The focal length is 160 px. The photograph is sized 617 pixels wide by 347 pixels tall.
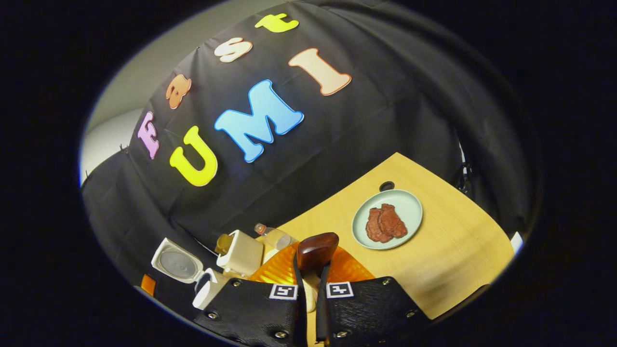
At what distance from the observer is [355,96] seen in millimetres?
542

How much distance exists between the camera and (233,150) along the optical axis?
2.119 feet

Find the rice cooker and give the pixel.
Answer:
[186,270]

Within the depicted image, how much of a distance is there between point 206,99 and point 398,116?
0.91 metres

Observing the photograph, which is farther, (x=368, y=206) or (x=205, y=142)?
(x=205, y=142)

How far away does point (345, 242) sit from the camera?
1.326 ft

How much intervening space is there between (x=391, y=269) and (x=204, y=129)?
92.5 cm

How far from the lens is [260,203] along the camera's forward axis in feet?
2.42

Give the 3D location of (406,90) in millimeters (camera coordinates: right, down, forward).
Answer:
(426, -432, 487)

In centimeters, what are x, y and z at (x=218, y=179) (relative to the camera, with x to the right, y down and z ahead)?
(-46.1, 1.5, 69.1)

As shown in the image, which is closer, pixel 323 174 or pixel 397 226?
pixel 397 226

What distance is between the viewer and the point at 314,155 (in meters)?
0.65

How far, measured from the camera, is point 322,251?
9.0 centimetres

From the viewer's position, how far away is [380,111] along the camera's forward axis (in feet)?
1.82

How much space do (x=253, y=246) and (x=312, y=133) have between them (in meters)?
0.59

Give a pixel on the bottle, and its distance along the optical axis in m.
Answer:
(274, 237), 0.372 m

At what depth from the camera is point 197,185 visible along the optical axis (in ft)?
2.29

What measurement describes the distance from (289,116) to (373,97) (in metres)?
0.37

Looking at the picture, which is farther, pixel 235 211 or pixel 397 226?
pixel 235 211
